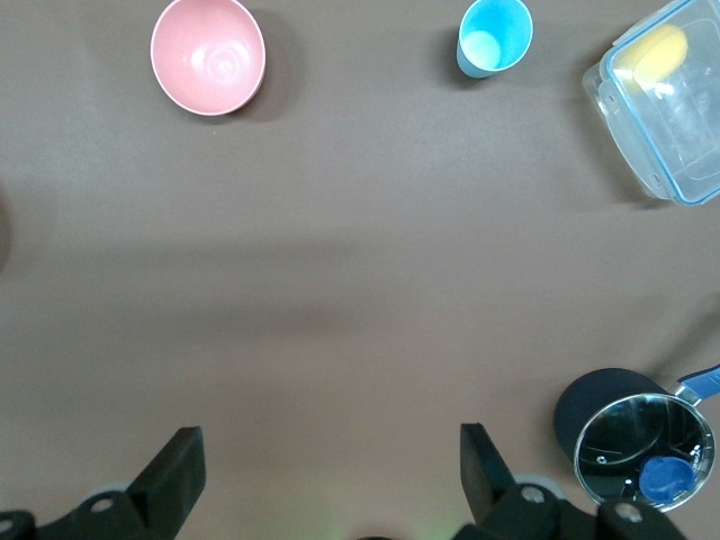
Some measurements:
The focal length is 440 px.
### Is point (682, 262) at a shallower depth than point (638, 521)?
No

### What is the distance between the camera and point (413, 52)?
Around 53.7 cm.

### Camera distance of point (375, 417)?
Looks like 64.0 cm.

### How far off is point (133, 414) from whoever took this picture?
The depth is 65.8 cm.

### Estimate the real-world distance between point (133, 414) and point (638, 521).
approx 71.8 cm

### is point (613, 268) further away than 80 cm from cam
No

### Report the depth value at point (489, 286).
I'd say 59.2 cm.

